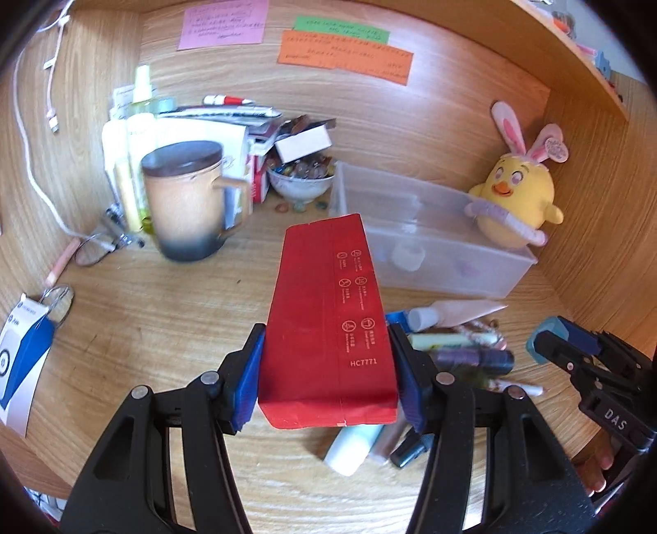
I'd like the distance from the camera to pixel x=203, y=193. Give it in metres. 0.208 metres
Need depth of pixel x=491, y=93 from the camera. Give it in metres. 0.308 metres
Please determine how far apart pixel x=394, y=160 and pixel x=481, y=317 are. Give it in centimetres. 30.1 centimetres
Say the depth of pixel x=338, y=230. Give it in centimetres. 16.1 centimetres
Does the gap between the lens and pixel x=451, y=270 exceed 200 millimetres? yes
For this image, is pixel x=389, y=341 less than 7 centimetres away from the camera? no
